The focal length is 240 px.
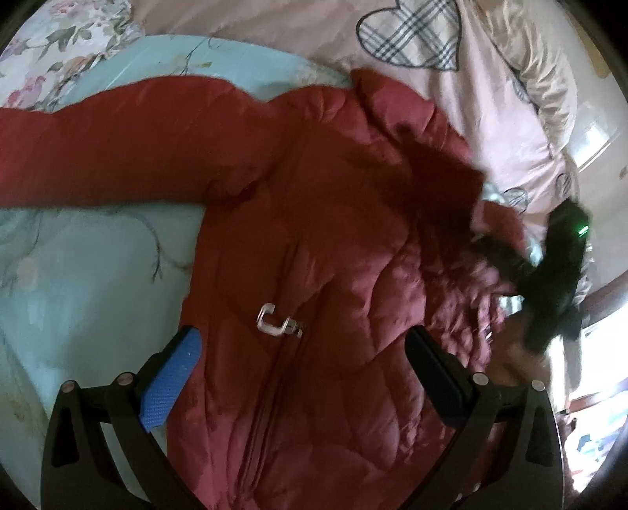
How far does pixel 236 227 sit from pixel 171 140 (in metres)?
0.103

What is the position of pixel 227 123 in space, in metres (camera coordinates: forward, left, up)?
(0.191, 0.068, 0.122)

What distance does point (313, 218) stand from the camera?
0.211 m

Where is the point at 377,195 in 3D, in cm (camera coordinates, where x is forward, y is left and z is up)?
(25.2, -8.3, 6.8)

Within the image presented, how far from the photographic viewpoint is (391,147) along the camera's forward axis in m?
0.312

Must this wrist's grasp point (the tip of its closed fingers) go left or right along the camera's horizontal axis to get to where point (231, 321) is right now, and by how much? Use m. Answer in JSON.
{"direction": "left", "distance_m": 0.049}

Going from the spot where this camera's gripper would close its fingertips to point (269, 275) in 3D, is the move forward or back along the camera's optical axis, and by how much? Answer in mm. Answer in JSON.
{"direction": "forward", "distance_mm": 54}

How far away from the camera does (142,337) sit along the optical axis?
152mm

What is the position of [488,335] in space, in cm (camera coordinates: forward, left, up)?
(26.6, -27.5, -11.5)

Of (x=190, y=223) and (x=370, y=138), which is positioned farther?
(x=370, y=138)

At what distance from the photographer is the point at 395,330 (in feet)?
0.698

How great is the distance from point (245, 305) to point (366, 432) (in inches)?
5.95

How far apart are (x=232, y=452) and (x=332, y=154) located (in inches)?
11.02

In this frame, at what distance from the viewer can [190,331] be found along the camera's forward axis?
9.8 centimetres

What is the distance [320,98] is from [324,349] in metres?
0.291

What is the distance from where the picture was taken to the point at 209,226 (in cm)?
19.1

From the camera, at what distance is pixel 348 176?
24.1 cm

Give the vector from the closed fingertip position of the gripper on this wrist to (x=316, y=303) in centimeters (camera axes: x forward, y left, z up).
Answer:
(6.5, -1.1, -0.2)

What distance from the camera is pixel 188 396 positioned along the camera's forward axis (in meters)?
0.119

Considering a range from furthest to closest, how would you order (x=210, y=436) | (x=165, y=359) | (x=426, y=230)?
(x=426, y=230)
(x=210, y=436)
(x=165, y=359)

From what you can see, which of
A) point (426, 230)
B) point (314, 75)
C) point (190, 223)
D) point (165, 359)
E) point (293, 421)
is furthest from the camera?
point (314, 75)

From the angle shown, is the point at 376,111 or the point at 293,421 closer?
the point at 293,421

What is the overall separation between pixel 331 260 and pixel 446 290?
0.168 m

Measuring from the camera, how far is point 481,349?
24.8cm

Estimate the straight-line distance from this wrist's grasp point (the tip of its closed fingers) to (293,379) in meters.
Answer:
0.065

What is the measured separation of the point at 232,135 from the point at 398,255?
0.203 metres

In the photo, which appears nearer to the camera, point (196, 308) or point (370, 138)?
point (196, 308)
